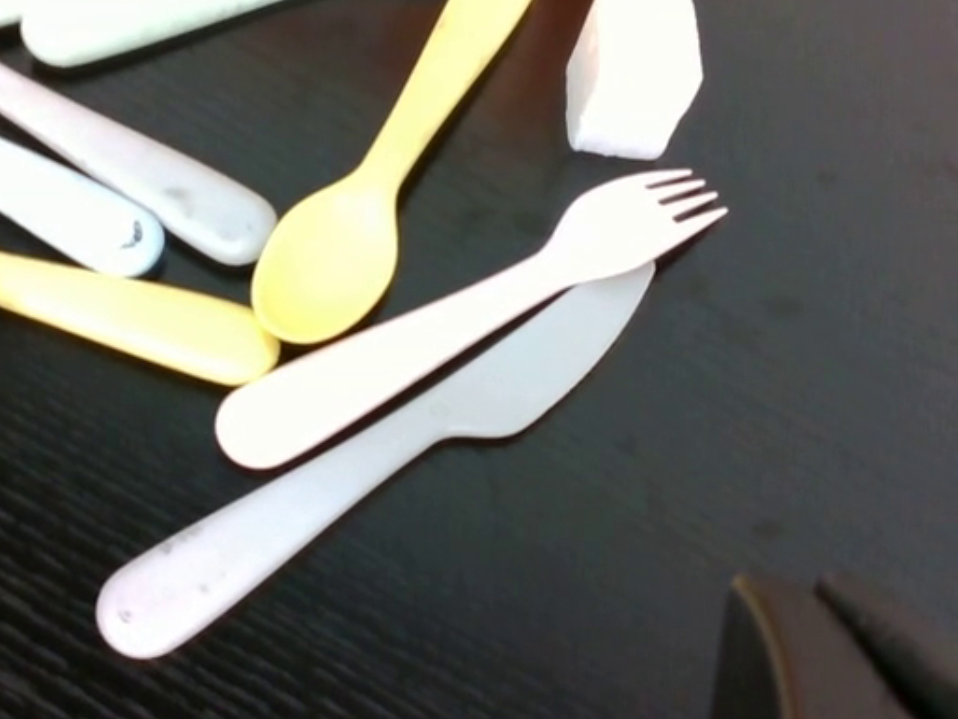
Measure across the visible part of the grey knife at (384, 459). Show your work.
Actual size ≈ 16.3 cm
Edge pixels: (103, 636), (641, 299)
Size in the image = sqrt((641 - 103)^2 + (636 - 299)^2) = 635 px
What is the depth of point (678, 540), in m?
0.279
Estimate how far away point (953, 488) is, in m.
0.293
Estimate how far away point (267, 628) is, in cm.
25.9
